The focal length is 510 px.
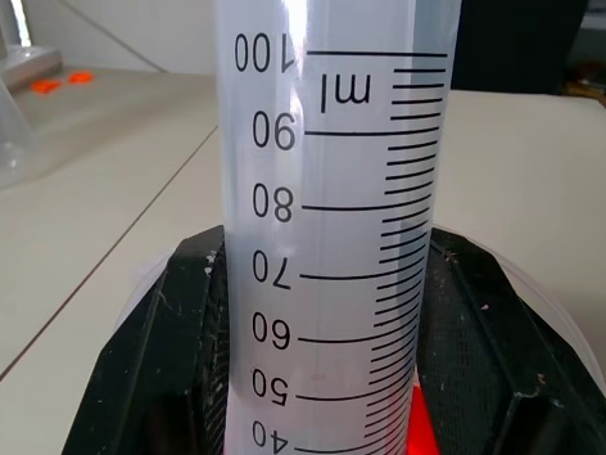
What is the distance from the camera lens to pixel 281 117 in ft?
0.22

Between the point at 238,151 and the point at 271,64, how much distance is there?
0.045 feet

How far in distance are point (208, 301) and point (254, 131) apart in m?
0.03

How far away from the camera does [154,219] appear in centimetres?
35.4

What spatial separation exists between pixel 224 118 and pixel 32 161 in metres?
0.41

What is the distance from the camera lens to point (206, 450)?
0.07 meters

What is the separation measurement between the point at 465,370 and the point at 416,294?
1.5 centimetres

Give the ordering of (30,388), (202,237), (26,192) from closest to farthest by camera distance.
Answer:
(202,237) < (30,388) < (26,192)

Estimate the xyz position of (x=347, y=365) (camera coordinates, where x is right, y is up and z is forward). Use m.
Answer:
(0.007, -0.021, 0.080)

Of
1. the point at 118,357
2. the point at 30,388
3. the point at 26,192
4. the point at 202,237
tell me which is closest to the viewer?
the point at 118,357

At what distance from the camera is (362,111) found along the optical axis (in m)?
0.07

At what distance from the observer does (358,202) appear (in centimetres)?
7.0

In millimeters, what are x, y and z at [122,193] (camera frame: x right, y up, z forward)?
(-139, 26, 383)

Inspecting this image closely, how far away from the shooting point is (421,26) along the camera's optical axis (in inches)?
2.57

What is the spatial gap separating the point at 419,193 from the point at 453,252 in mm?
13

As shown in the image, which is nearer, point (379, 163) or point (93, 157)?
point (379, 163)

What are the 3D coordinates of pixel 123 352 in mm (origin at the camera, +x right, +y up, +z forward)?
(-23, -16, 64)

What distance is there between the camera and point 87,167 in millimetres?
418

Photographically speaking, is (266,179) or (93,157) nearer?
(266,179)

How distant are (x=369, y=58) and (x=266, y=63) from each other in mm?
13

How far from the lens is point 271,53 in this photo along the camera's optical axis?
0.07 metres

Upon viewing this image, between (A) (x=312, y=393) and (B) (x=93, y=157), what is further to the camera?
(B) (x=93, y=157)

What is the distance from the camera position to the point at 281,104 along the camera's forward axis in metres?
0.07
